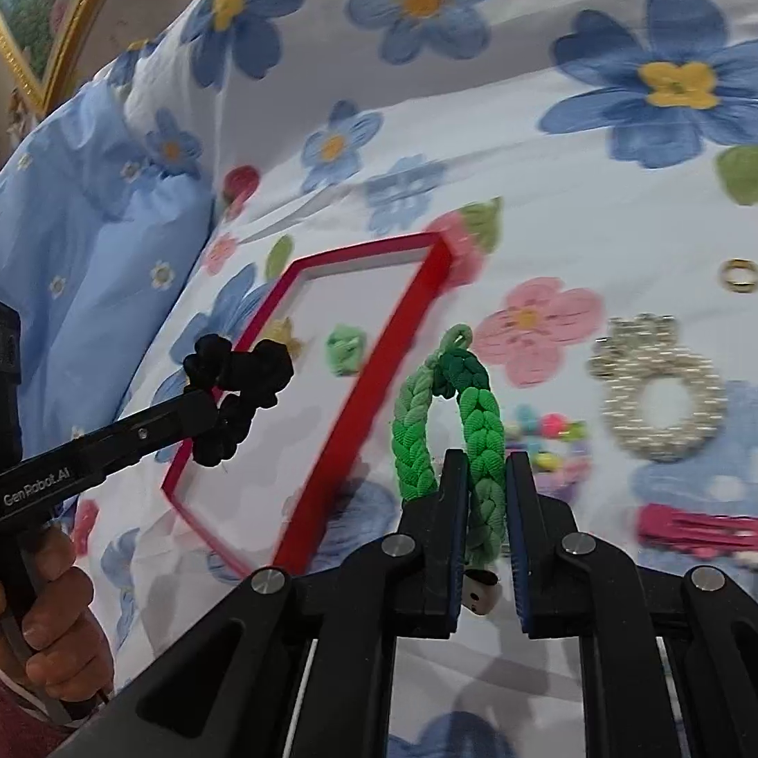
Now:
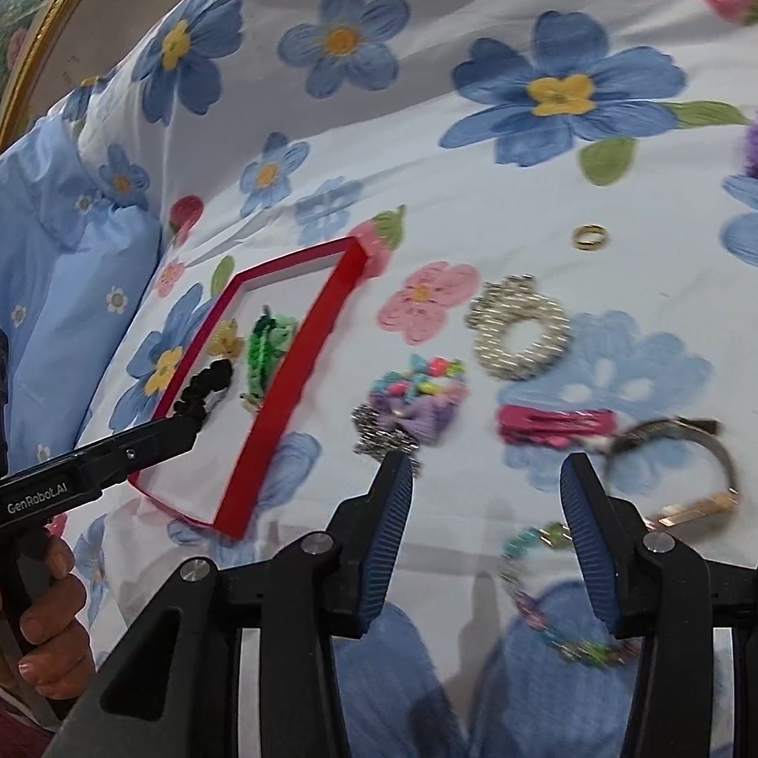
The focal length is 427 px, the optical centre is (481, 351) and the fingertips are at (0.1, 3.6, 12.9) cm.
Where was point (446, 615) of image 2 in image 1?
[550, 744]
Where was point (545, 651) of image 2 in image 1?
out of view
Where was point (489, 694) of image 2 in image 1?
out of view
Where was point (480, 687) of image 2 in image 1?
out of view
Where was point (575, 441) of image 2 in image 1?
[724, 553]
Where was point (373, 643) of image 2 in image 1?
out of view
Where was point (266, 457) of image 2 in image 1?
[329, 500]
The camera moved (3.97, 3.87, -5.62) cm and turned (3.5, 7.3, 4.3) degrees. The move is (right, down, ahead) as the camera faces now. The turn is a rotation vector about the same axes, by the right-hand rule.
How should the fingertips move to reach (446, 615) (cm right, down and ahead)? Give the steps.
Same point in image 1: (550, 744)
Lens distortion: too large to triangulate
Estimated depth ~ 16.1 cm
Right of the camera ~ -1.5 cm
Down from the camera ~ 11.5 cm
From the fingertips = (right, down, depth) - fingertips = (-1.5, 11.5, 16.1) - (0.1, 3.6, 12.9) = (-1.6, 7.9, 3.2) cm
If I closed now, would that point be between the fingertips? no
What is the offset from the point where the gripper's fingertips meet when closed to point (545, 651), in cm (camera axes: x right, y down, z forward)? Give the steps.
Same point in image 1: out of view, so can't triangulate
Estimated depth ~ 13.7 cm
Right of the camera ~ 2.5 cm
Down from the camera ~ 11.8 cm
From the fingertips = (right, down, depth) - fingertips = (2.5, 11.8, 13.7) - (0.1, 3.6, 12.9) = (2.4, 8.2, 0.8) cm
If I closed now, would that point be between the fingertips? no
